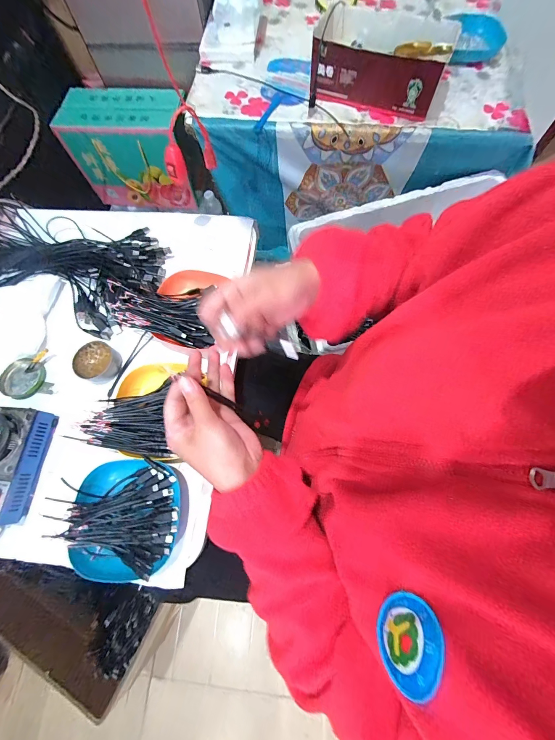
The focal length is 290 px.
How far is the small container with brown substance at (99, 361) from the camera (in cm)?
46.3
